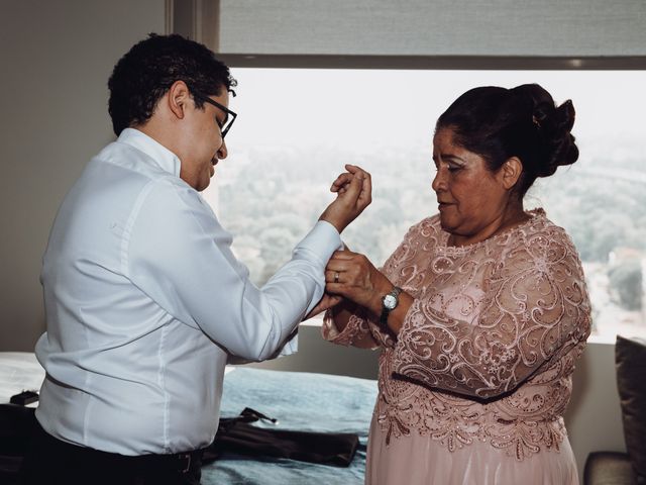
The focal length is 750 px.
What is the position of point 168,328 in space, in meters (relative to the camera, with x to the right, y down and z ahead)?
(-0.27, 0.15, 1.32)

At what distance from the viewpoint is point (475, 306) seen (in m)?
1.58

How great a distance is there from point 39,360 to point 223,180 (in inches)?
108

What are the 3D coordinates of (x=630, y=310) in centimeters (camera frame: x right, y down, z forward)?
(153, 34, 372)

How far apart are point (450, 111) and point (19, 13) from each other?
305 cm

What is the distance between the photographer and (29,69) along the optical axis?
13.0 feet

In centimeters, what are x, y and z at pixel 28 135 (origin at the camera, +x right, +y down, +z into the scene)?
(-156, -57, 398)

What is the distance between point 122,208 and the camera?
4.15ft

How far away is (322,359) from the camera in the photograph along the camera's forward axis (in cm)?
387

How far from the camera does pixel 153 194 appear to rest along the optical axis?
1.27 metres

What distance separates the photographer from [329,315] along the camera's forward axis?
6.25 ft

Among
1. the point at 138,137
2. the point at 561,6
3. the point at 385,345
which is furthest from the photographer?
the point at 561,6

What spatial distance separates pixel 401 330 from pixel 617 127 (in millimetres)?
2564

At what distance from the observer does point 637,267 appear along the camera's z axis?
3695 millimetres

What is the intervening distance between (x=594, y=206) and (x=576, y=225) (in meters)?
0.12

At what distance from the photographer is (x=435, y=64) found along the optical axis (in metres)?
3.58

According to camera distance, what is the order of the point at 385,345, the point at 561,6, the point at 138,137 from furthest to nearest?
the point at 561,6
the point at 385,345
the point at 138,137

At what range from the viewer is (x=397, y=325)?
1559 mm

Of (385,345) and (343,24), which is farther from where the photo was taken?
(343,24)

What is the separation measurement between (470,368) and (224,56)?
266 centimetres

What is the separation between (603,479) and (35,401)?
7.42 feet

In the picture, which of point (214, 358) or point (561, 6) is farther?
point (561, 6)

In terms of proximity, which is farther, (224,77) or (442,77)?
(442,77)
